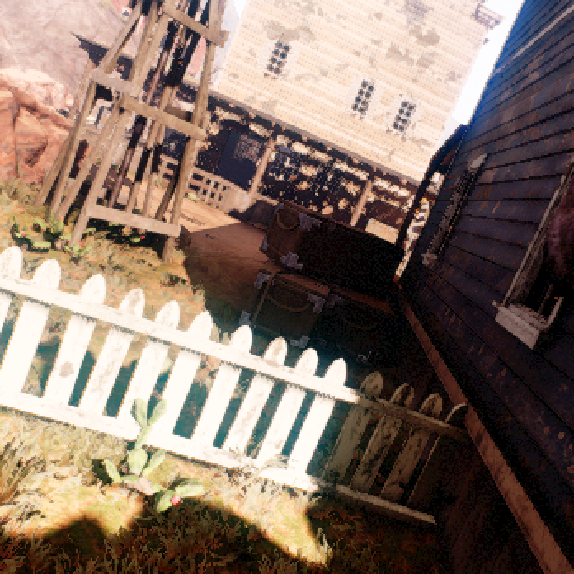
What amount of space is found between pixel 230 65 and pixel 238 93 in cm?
117

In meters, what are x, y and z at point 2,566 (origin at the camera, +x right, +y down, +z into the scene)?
(-1.30, 1.28, 2.60)

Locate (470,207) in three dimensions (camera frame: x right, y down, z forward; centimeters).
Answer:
(240, -105, 662)

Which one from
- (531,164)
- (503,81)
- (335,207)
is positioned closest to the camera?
(531,164)

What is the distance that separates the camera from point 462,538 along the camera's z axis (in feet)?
11.9

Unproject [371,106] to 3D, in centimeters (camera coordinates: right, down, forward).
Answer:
(384, -803, 2278)

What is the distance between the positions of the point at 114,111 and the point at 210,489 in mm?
6052

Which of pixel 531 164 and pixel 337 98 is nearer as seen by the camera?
pixel 531 164

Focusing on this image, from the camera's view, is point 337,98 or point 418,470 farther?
point 337,98

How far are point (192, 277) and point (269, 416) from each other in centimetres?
430

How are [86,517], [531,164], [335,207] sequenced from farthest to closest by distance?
[335,207], [531,164], [86,517]

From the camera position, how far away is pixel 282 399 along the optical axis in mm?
3779

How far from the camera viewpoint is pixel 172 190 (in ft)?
29.6

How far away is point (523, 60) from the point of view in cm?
699

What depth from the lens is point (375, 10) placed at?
2196 cm

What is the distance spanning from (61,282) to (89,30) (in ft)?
108

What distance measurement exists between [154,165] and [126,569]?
7.77m

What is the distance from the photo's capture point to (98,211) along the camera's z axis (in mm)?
7839

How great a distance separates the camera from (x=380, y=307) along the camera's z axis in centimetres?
780

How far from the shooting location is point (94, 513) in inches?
123

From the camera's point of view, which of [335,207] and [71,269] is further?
[335,207]

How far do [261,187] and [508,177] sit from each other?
1859 cm

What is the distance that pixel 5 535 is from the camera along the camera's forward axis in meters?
2.66
